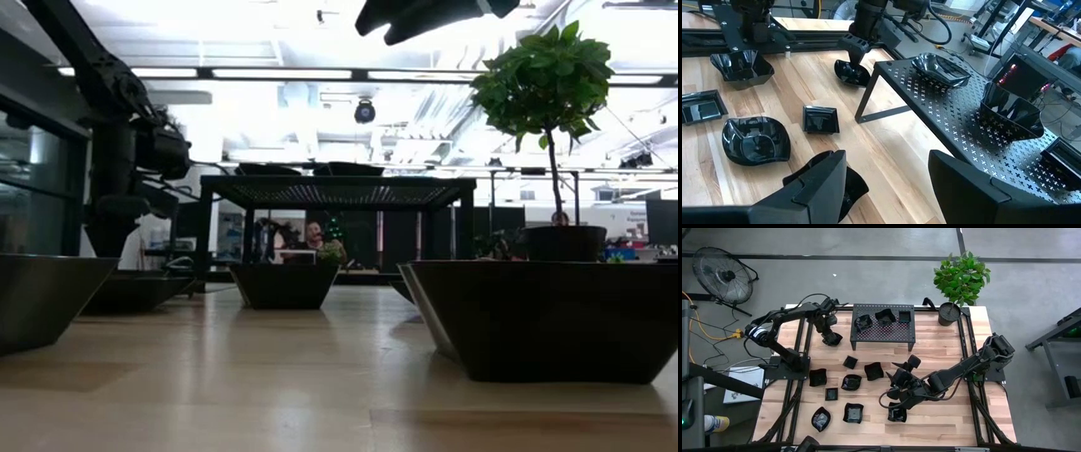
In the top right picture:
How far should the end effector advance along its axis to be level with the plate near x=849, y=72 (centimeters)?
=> It's 41.5 centimeters.
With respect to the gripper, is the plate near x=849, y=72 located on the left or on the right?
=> That's left.
